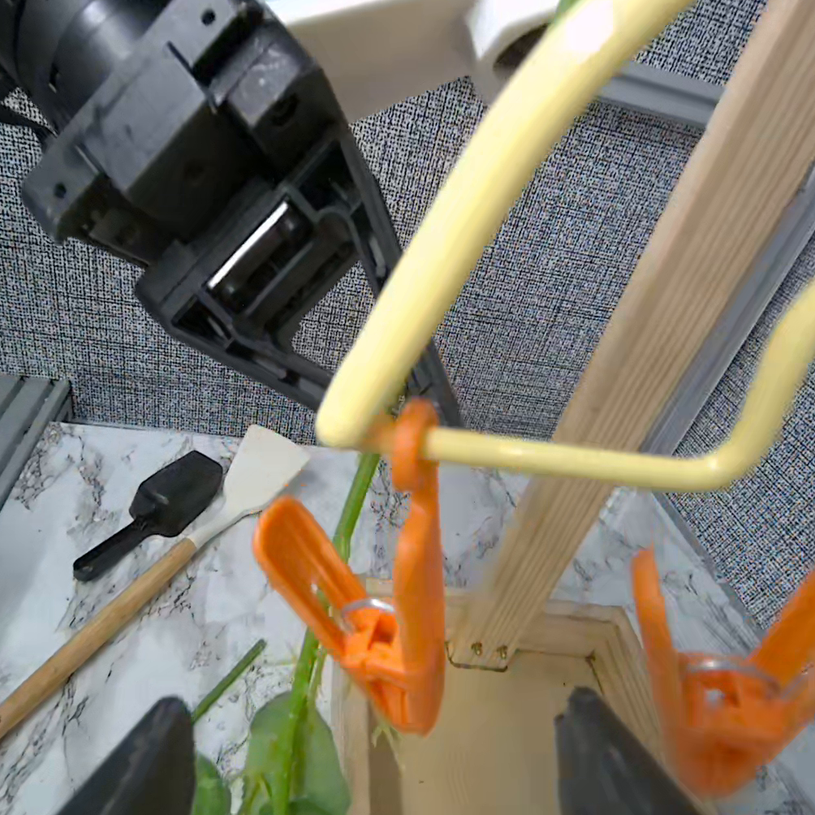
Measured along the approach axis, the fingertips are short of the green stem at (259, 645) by 24.0 centimetres.
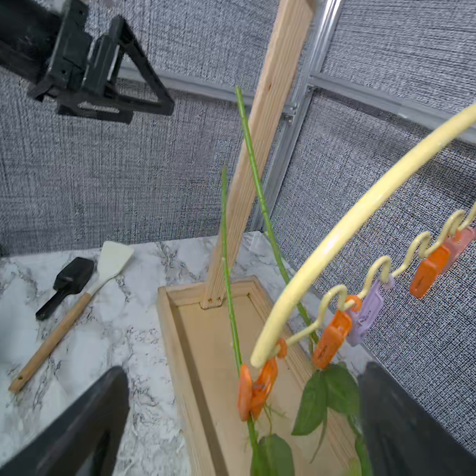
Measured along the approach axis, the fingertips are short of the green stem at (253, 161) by 34.0 centimetres.
